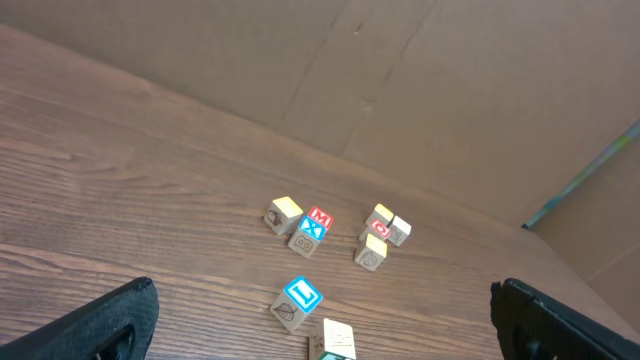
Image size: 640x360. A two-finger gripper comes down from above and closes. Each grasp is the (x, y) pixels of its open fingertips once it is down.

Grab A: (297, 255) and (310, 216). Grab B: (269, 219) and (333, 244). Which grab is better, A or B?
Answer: A

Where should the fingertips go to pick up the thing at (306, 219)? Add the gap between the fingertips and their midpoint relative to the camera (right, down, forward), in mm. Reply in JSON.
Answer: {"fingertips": [[296, 211], [335, 240]], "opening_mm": 63, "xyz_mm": [-7, 59, 423]}

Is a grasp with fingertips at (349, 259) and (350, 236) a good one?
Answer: No

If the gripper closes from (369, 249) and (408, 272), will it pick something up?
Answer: No

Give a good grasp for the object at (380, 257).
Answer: [[349, 247], [383, 266]]

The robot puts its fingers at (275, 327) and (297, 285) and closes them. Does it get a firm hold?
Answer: Yes

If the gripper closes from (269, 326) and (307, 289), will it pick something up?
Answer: Yes

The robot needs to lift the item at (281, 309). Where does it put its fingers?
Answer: [[276, 287], [315, 322]]

